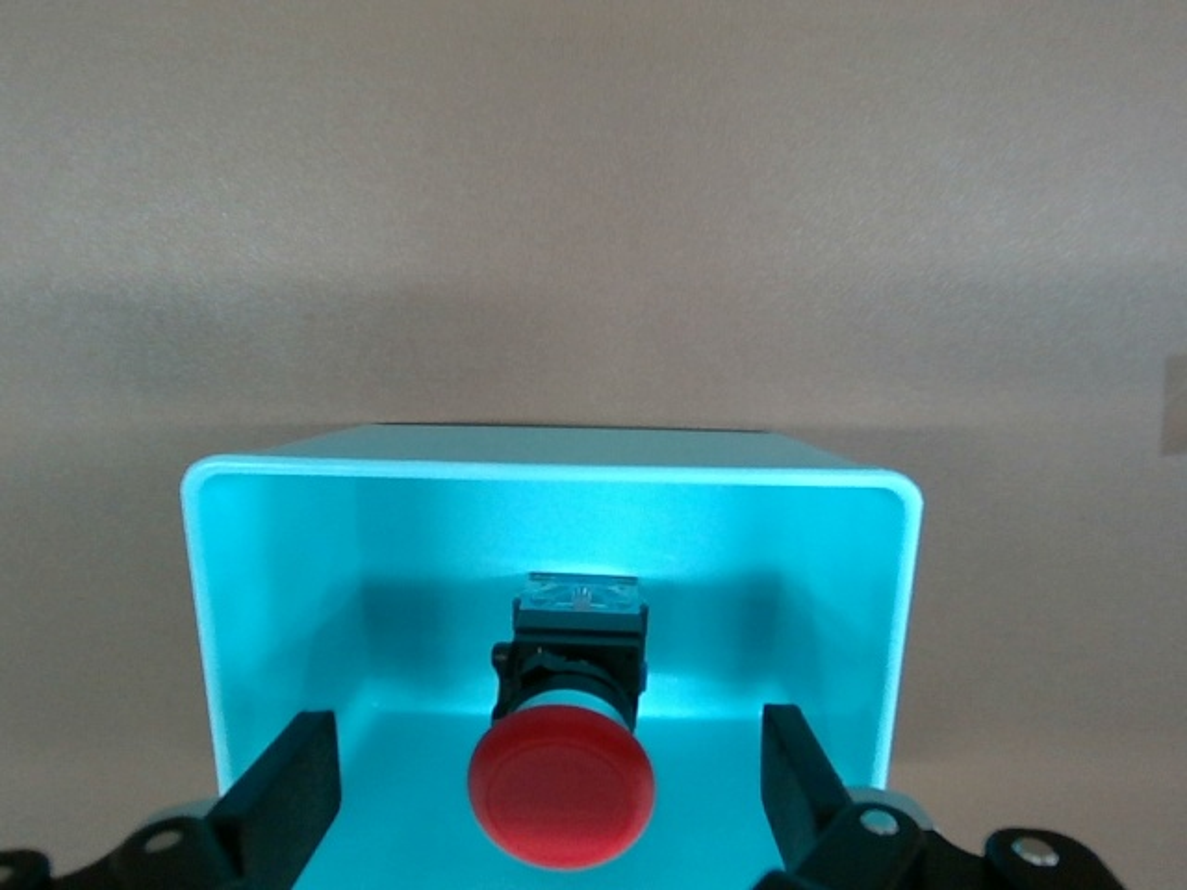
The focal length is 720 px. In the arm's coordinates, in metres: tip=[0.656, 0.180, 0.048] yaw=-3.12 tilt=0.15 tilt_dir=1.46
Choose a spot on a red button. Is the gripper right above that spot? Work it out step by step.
Red button: at (561, 787)
Spot straight below the gripper: (554, 724)
Offset right in the image ≈ 0.004 m
Offset up in the image ≈ 0.003 m
Image right, in the arm's axes = (cos(yaw), sin(yaw)) = (cos(-3.12), sin(-3.12)) = (-1.000, -0.022)
Image up, in the arm's axes = (-sin(yaw), cos(yaw)) = (0.022, -1.000)
Move = offset right × image right + offset up × image up = 0.004 × (-1.000, -0.022) + 0.003 × (0.022, -1.000) = (-0.004, -0.003) m
Goal = tip + move = (0.656, 0.180) + (-0.004, -0.003) = (0.652, 0.177) m
Length of the move = √((-0.004)² + (-0.003)²) = 0.005 m
Lined up (within 0.02 m)? 0.005 < 0.02, so yes
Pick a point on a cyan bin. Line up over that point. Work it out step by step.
Cyan bin: at (557, 468)
Spot straight below the gripper: (554, 724)
Offset right in the image ≈ 0.004 m
Offset up in the image ≈ 0.065 m
Image right, in the arm's axes = (cos(yaw), sin(yaw)) = (cos(-3.12), sin(-3.12)) = (-1.000, -0.022)
Image up, in the arm's axes = (-sin(yaw), cos(yaw)) = (0.022, -1.000)
Move = offset right × image right + offset up × image up = 0.004 × (-1.000, -0.022) + 0.065 × (0.022, -1.000) = (-0.003, -0.065) m
Goal = tip + move = (0.656, 0.180) + (-0.003, -0.065) = (0.653, 0.115) m
Length of the move = √((-0.003)² + (-0.065)²) = 0.065 m
Lined up before moving (within 0.02 m)? 0.065 ≥ 0.02, so no
